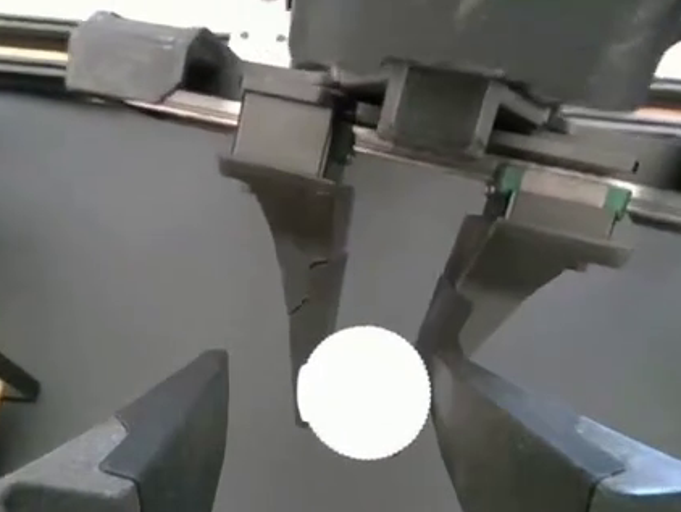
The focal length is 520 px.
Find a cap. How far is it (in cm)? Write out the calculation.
Location: (365, 391)
Edge pixels: (363, 325), (363, 459)
Apparent span = 459 - 325 = 134 px
Actual span ≈ 2.9 cm
Depth = focal length × actual span / apparent span = 520 × 2.9 / 134 = 11.3 cm
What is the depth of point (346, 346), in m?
0.115
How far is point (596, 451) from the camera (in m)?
0.065
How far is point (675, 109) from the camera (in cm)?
44.4
